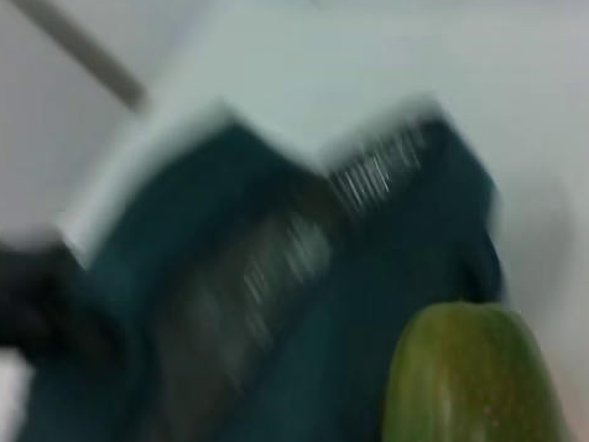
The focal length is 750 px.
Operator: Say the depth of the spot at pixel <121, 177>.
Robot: 80.8 centimeters.
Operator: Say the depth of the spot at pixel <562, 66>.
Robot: 51.6 centimeters.
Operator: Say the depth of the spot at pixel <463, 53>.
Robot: 58.7 centimeters.
